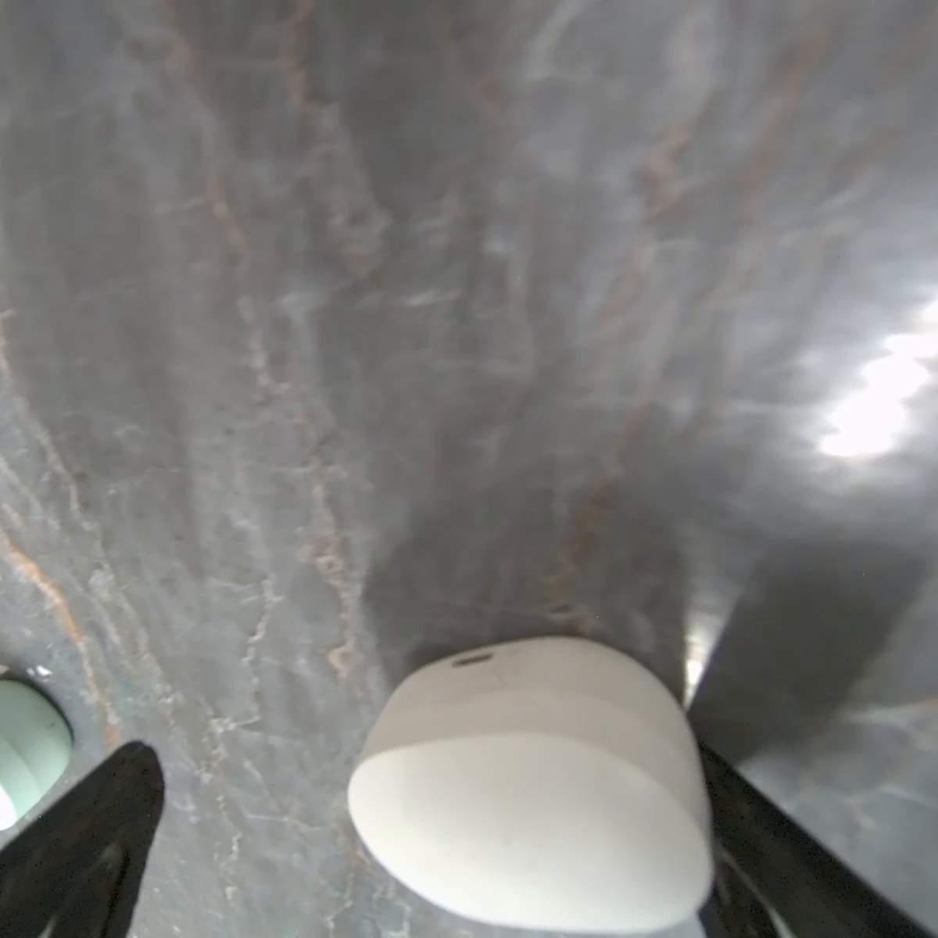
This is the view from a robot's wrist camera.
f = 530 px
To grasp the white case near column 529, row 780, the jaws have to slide right.
